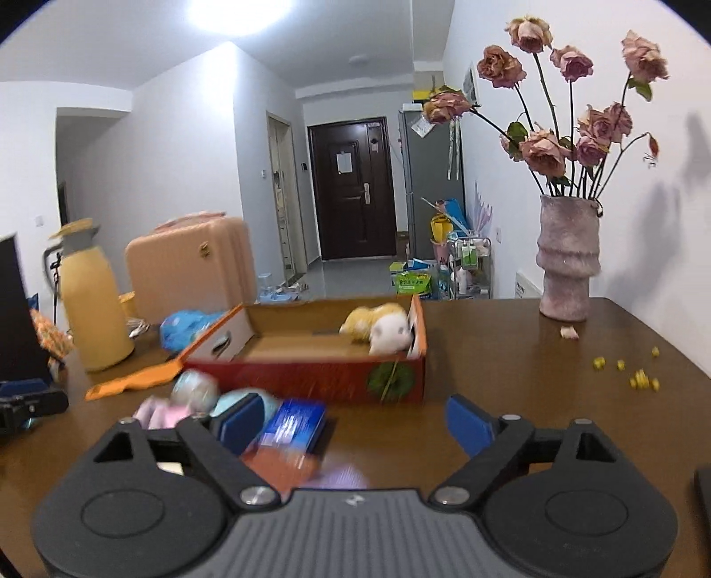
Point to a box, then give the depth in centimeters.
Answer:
(311,378), 37.9 centimeters

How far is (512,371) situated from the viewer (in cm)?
42.2

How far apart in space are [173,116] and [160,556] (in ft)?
11.698

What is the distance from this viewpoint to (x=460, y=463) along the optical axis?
0.286 metres

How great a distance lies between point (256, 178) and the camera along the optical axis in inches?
115.11

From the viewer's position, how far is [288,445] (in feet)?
0.993

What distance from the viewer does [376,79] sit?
362.1cm

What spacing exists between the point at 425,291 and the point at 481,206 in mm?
939

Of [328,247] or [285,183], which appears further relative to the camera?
[328,247]

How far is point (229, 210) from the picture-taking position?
8.834ft

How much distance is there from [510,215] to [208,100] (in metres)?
2.737

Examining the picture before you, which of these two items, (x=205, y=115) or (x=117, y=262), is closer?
(x=205, y=115)

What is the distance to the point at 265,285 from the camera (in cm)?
319.7

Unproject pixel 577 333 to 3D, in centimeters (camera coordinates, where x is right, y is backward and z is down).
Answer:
(39.5, -49.7, 2.2)

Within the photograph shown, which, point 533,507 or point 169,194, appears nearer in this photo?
point 533,507

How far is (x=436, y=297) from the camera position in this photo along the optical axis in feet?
9.060

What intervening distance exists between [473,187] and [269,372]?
247.9 centimetres

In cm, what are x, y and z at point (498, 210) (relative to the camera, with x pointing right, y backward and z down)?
(83.2, -173.3, -64.6)
